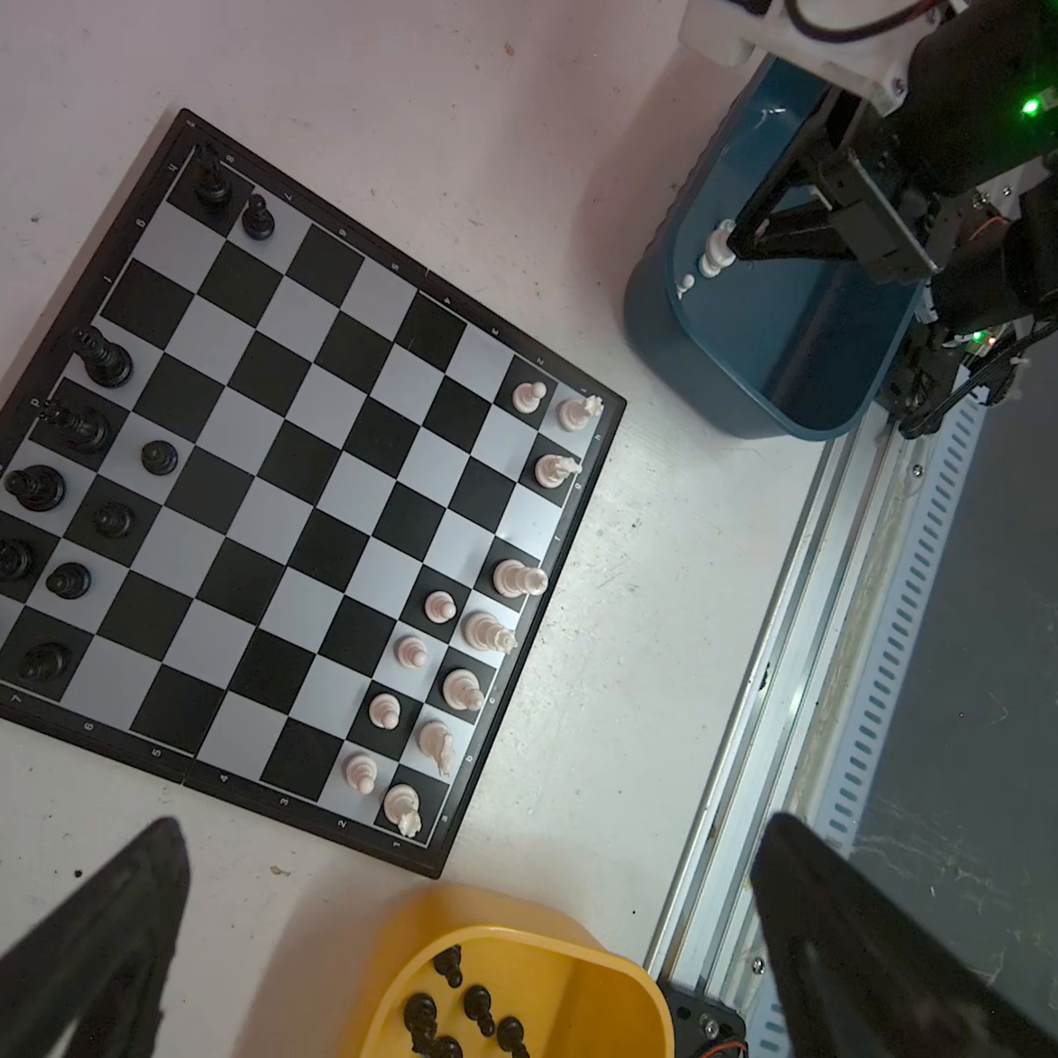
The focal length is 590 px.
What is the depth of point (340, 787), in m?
0.307
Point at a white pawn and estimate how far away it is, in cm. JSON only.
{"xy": [360, 765], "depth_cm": 30.2}
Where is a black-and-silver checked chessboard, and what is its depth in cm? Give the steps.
Location: (324, 380)
Opposite edges: (18, 383), (517, 673)
Size in the image = √((517 - 18)² + (673 - 383)²) = 577 px
True size ≈ 28.1 cm
Distance = focal length × true size / size in the image = 590 × 28.1 / 577 = 28.7 cm
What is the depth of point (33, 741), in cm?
28.1
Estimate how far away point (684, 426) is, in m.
0.399
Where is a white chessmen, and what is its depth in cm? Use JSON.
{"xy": [401, 802], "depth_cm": 30.4}
